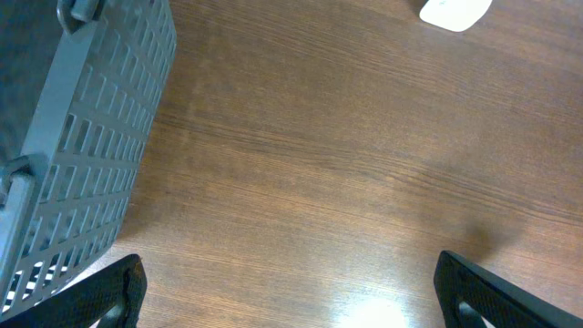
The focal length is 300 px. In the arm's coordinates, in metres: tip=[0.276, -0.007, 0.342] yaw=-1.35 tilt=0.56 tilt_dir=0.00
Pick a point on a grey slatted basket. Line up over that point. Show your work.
Grey slatted basket: at (89, 124)
Going straight down, the gripper lands at: (259, 206)
Offset right in the picture ~ -0.145 m
Offset up in the picture ~ 0.077 m
Picture right, in the arm's axes = (cos(yaw), sin(yaw)) = (cos(-1.35), sin(-1.35)) = (0.219, -0.976)
Picture up, in the arm's axes = (-sin(yaw), cos(yaw)) = (0.976, 0.219)
Move = offset right * picture right + offset up * picture up = -0.145 * (0.219, -0.976) + 0.077 * (0.976, 0.219) = (0.043, 0.158) m
Target = tip + move = (0.276, -0.007) + (0.043, 0.158) = (0.319, 0.151) m
Length of the move = sqrt(0.043**2 + 0.158**2) = 0.164 m
Lined up to begin with (within 0.02 m)? 0.164 >= 0.02, so no
